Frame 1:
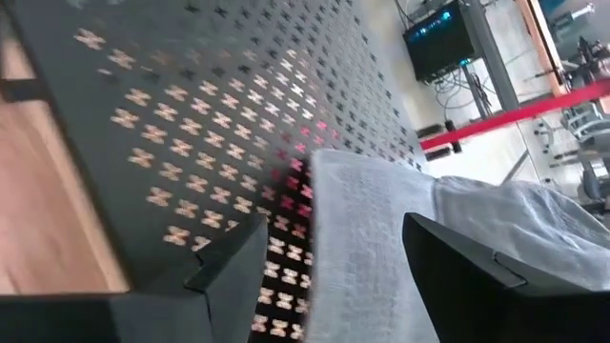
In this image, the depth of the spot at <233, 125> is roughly 152mm.
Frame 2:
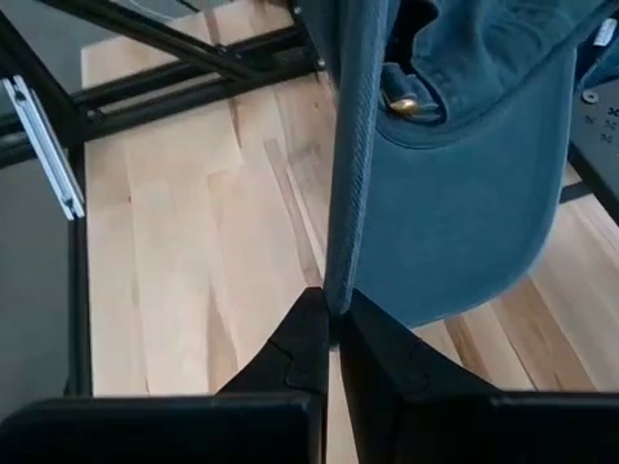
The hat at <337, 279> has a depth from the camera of 95mm.
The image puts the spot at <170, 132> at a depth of 506mm.
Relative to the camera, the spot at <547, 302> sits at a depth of 364mm.
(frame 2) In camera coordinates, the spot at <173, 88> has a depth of 529mm.
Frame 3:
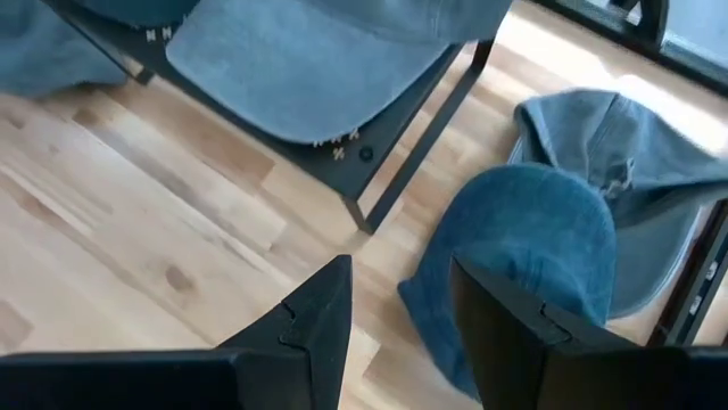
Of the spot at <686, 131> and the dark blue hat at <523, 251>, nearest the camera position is the dark blue hat at <523, 251>.
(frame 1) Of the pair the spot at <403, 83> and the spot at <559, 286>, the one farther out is the spot at <403, 83>.
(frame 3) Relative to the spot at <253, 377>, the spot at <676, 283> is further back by 287mm.
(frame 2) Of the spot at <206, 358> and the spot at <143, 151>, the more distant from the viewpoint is the spot at <143, 151>.
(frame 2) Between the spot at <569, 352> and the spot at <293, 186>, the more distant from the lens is the spot at <293, 186>.
